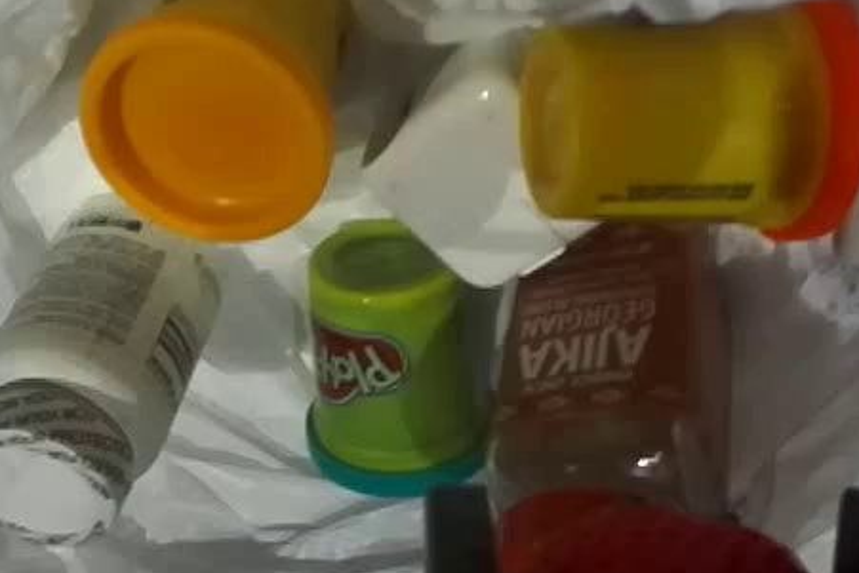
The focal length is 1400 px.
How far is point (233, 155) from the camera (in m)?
0.277
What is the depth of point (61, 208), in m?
0.359
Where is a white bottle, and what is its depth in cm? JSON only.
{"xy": [84, 372], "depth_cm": 31.3}
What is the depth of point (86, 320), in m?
0.321
